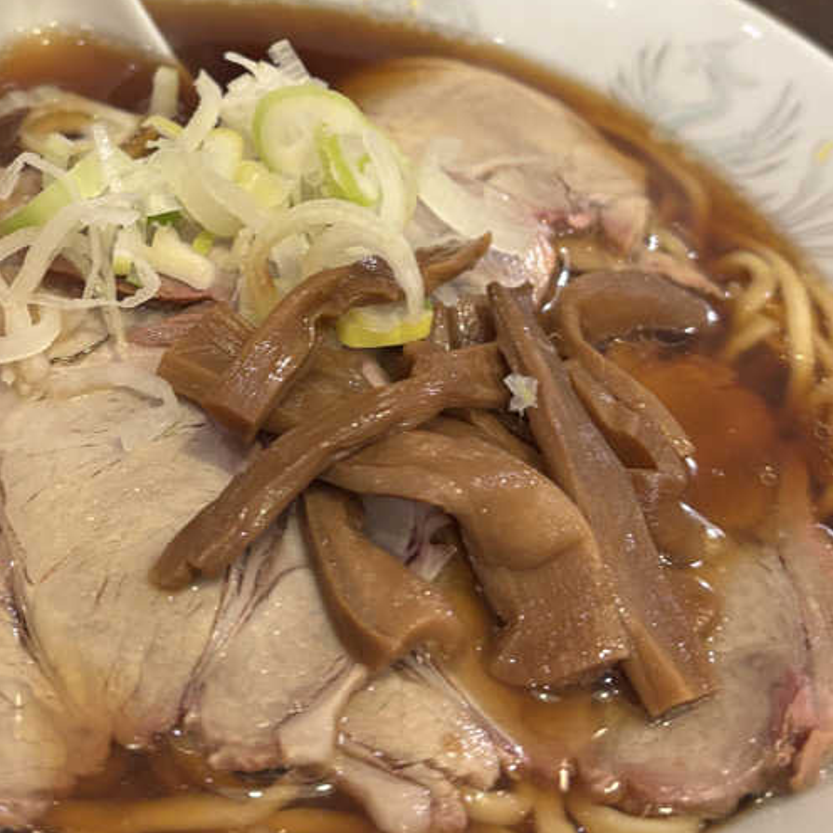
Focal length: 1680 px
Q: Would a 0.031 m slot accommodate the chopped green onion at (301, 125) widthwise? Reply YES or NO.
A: YES
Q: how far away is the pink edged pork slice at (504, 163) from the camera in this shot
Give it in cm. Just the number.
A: 33.3
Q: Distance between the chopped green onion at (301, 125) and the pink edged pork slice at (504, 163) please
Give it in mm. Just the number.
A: 53
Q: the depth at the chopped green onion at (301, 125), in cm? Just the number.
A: 30.0
